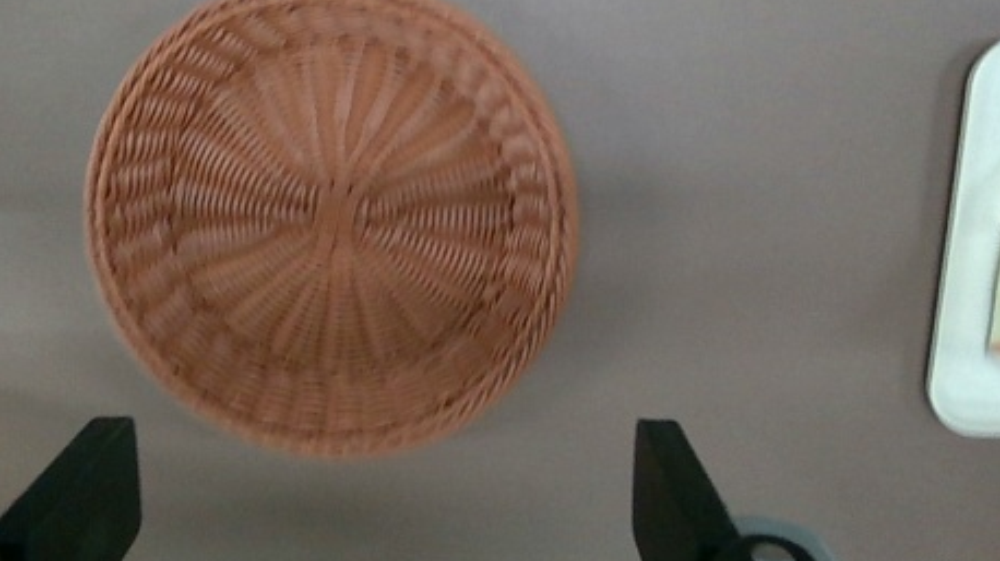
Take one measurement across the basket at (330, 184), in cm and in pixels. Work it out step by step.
Physical span ≈ 29.0 cm
Edges: (102, 293), (562, 140)
Span in the image = √((562 − 102)² + (293 − 140)²) = 485 px
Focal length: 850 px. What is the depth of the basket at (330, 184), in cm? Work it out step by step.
Depth = focal length × physical span ÷ span in the image = 850 × 29.0 ÷ 485 = 50.8 cm
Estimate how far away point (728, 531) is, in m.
0.115
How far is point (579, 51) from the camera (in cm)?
53.9
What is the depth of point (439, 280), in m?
0.547
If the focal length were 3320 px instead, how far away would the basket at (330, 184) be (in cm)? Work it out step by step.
Depth = focal length × physical span ÷ span in the image = 3320 × 29.0 ÷ 485 = 198.5 cm
